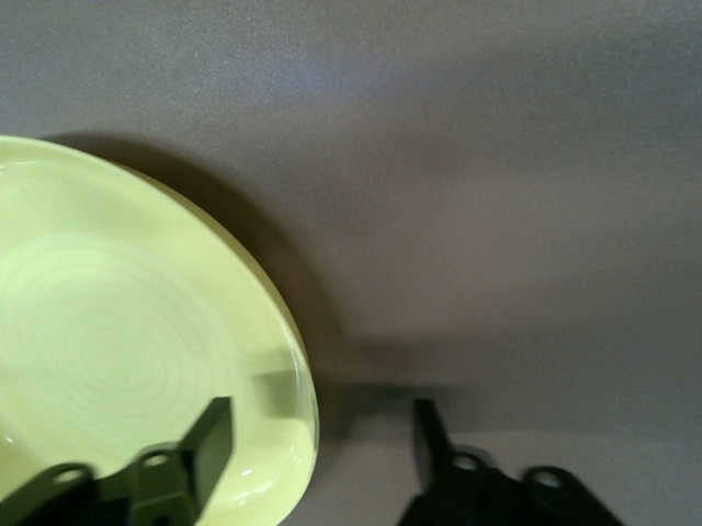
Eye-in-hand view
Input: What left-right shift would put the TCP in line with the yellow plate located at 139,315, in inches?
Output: 2.6 inches to the left or so.
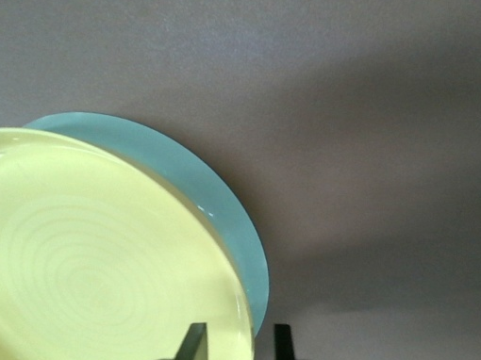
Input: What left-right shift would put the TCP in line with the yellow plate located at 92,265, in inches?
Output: 3.2 inches to the left or so.
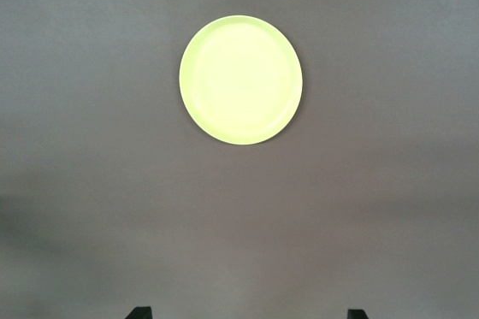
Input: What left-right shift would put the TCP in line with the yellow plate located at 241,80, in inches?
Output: 1.5 inches to the left or so.
